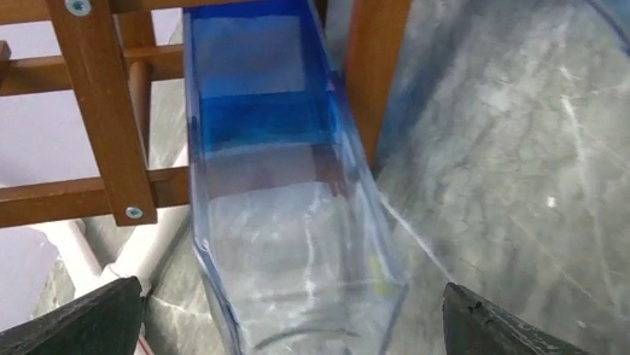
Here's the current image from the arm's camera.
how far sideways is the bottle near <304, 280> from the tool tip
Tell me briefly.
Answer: Roughly 0.4 cm to the right for the bottle near <304, 280>.
